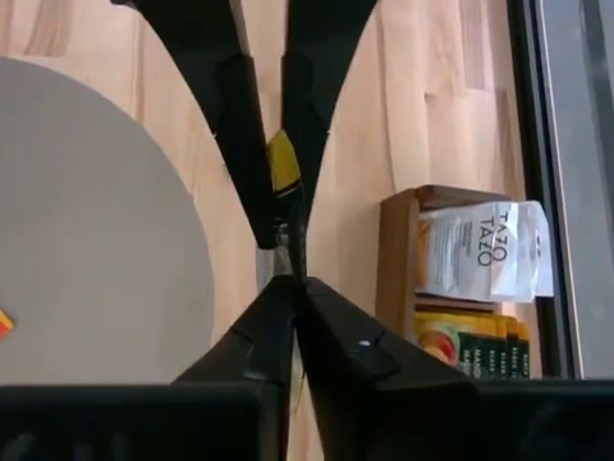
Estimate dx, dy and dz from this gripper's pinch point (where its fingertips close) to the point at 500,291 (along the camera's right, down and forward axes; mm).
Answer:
(131, 23, 186)

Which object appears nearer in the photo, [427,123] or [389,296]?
[389,296]

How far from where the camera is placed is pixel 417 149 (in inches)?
15.15

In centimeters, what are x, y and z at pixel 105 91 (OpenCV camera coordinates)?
(-16.0, -11.0, 31.3)

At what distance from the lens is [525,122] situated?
41.9 centimetres

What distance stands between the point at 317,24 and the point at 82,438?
0.09 meters

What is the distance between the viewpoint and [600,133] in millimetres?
1593

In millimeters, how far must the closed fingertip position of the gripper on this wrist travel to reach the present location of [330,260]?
238

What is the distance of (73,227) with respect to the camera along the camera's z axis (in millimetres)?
293

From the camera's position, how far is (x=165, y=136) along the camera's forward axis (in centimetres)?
32.2

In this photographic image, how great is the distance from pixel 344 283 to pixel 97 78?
0.26m

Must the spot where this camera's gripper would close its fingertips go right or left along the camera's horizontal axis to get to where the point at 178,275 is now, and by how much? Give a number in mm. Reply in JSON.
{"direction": "left", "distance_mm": 98}

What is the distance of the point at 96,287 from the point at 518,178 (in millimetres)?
383

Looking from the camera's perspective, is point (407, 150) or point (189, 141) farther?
point (407, 150)

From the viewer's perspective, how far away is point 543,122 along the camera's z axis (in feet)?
1.35

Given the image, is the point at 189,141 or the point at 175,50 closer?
the point at 175,50

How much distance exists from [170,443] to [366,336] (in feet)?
0.15

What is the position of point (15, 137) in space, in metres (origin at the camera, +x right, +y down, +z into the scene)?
(-0.219, -0.070, 0.289)

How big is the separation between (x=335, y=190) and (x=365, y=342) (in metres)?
0.29

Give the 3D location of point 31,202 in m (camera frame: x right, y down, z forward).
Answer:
(-0.204, -0.020, 0.287)

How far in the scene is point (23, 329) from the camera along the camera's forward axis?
274mm

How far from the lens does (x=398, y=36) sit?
39.6 cm

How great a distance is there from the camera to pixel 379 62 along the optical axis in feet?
1.27

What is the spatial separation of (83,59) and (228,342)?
0.33 m

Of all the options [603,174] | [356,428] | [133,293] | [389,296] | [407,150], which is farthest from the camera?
[603,174]

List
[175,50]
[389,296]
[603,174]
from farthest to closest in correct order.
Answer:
[603,174] → [389,296] → [175,50]

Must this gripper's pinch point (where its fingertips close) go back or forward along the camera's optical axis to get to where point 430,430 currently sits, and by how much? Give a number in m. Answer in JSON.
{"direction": "back", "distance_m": 0.064}
